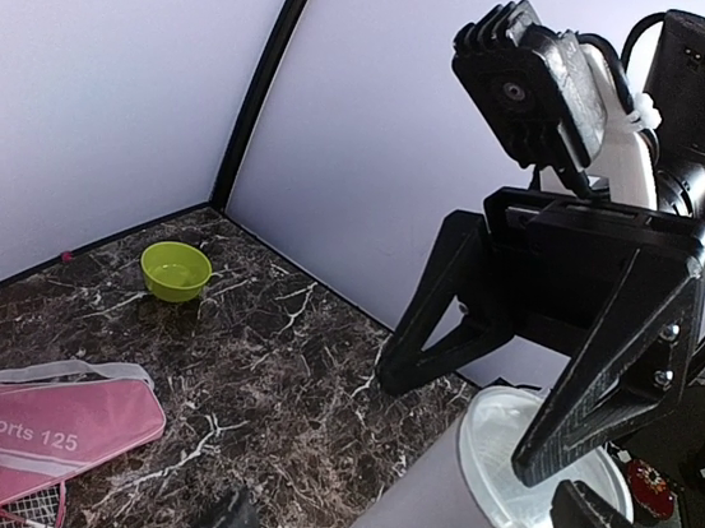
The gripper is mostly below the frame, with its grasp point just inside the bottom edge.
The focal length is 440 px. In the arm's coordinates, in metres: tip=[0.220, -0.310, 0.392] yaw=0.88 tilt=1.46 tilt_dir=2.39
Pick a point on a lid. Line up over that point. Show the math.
Lid: at (497, 418)
Where the gripper would land: below the picture
Offset right in the picture ≈ 0.029 m
Offset up in the picture ≈ 0.036 m
Picture right, in the arm's axes = (cos(yaw), sin(yaw)) = (cos(0.88), sin(0.88)) = (0.637, 0.771)
Picture up, in the arm's axes = (-sin(yaw), cos(yaw)) = (-0.771, 0.637)
Move = offset right × picture right + offset up × picture up = 0.029 × (0.637, 0.771) + 0.036 × (-0.771, 0.637) = (-0.009, 0.045) m
New position = tip + move = (0.220, -0.310) + (-0.009, 0.045) = (0.211, -0.265) m
Length of the move = √((-0.009)² + 0.045²) = 0.046 m
Lined up already (within 0.02 m)? 0.046 ≥ 0.02, so no
